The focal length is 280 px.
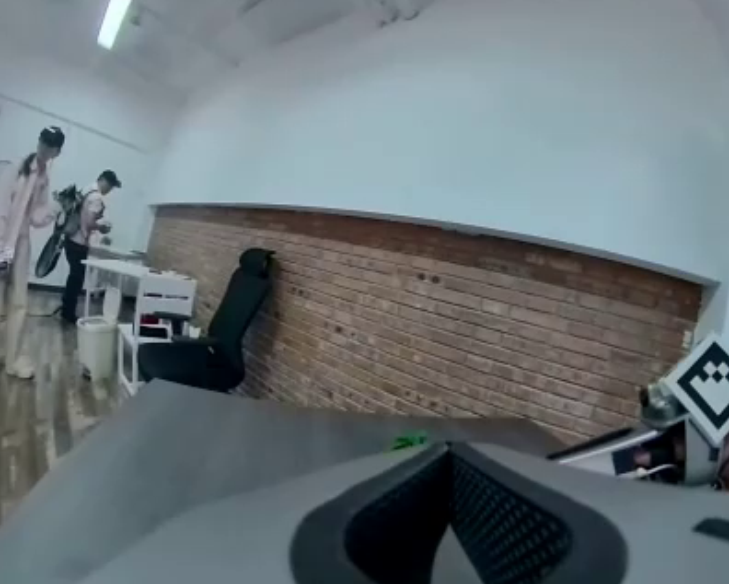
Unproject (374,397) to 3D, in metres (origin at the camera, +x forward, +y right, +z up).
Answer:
(1.285, 0.035, -0.500)

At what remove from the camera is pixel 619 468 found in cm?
12.9

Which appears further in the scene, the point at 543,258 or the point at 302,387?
the point at 302,387

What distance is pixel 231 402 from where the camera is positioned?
0.659 metres

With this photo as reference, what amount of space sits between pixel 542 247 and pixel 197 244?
2895mm

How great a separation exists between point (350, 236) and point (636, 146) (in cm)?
135.2

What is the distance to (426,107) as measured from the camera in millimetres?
1168

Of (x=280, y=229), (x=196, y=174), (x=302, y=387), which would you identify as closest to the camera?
(x=302, y=387)

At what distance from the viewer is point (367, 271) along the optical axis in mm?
1398

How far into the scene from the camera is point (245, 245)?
6.846 feet

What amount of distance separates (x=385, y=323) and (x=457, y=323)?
35.0cm

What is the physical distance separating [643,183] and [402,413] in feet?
4.445

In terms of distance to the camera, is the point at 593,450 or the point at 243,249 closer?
the point at 593,450

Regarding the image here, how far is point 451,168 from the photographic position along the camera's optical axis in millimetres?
1051

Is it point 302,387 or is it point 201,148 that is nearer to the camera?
point 302,387

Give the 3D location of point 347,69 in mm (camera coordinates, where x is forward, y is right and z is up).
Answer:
(1566, -185, 1421)

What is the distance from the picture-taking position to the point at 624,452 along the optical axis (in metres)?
0.131

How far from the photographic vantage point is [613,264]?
2.453 feet

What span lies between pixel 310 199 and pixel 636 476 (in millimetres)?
1623

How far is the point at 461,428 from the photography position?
733mm

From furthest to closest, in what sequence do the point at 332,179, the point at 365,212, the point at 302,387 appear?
the point at 302,387 > the point at 332,179 > the point at 365,212

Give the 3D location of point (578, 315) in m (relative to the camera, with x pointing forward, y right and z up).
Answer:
(0.809, 0.773, -0.083)

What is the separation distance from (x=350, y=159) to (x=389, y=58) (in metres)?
0.706
